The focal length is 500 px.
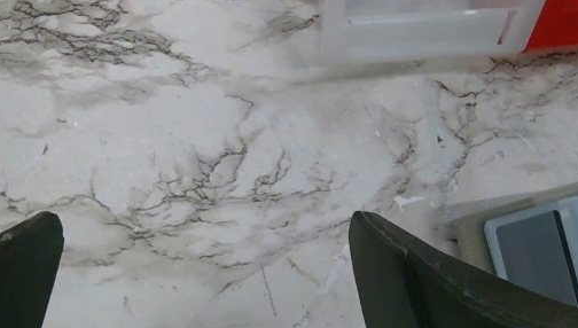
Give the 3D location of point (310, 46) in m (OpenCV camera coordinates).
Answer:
(0.012, -0.074, 0.315)

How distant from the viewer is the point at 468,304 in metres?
0.08

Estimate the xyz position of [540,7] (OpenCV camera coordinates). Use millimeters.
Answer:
(135, -85, 283)

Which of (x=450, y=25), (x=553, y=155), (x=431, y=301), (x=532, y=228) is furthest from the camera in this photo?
(x=553, y=155)

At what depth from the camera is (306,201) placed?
11.94 inches

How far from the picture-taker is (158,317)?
0.28 m

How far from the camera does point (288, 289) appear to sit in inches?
11.65

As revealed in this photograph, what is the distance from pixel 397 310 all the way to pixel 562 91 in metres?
0.28

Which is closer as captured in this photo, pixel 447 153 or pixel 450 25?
pixel 450 25

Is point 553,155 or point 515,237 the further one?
point 553,155

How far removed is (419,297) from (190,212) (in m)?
0.21

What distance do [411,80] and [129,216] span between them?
19.3 cm

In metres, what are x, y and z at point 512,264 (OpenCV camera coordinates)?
(0.123, 0.056, 0.291)

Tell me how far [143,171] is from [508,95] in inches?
9.19

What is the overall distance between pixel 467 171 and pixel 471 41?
7.9 cm

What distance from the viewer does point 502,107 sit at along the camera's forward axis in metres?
0.33

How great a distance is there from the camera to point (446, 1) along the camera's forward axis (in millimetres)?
329

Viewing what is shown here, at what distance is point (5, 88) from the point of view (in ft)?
0.93

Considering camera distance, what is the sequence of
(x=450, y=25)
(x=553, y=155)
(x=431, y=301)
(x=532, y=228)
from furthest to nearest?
1. (x=553, y=155)
2. (x=532, y=228)
3. (x=450, y=25)
4. (x=431, y=301)

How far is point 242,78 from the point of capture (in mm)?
306

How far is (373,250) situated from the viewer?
13.1 centimetres

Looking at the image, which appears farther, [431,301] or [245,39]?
[245,39]

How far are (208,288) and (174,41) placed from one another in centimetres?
15.1
